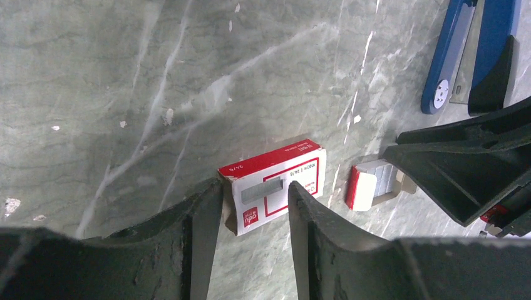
Input: What left-right shift would put the TCP in line with the blue stapler at x=487, y=93?
Options: 19.4 centimetres to the right | 19.4 centimetres to the left
Output: 19.4 centimetres to the right
Input: The gripper needs to line up with the red-and-white box at x=258, y=177; what side-to-side move does that take? Use centimetres.
Output: 0.3 centimetres to the right
